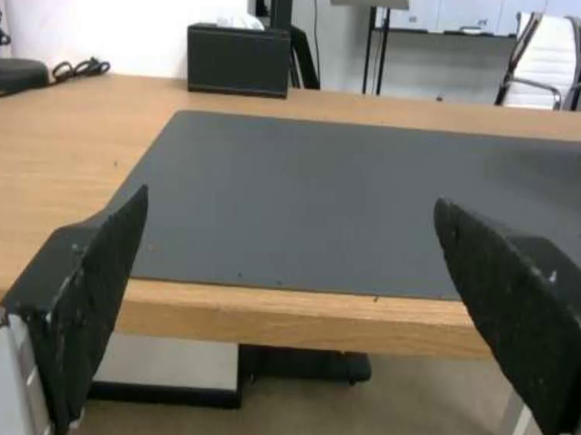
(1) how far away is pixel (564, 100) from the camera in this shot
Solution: roughly 2.594 m
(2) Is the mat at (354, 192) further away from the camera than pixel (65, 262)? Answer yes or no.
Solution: yes
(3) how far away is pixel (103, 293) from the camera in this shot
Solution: roughly 0.096 m
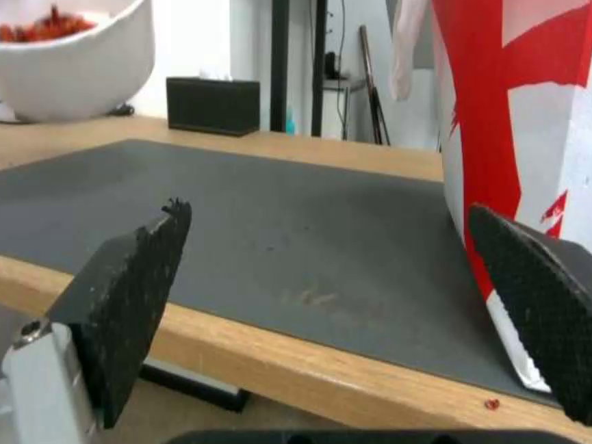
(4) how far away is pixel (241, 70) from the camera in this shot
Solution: roughly 0.969 m
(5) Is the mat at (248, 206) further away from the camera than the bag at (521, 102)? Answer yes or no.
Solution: yes
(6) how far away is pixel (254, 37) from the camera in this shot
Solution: roughly 1.012 m
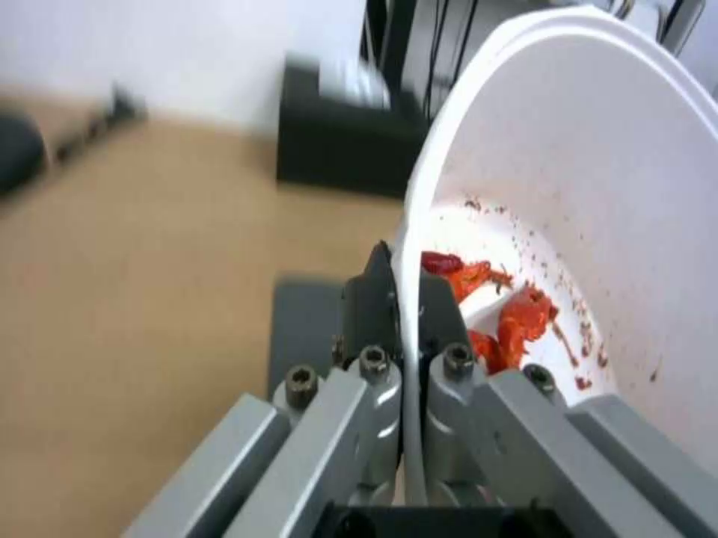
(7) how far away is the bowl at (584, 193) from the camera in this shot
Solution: roughly 0.223 m
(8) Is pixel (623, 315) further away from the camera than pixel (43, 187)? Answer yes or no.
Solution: no
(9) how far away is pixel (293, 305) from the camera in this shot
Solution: roughly 0.415 m
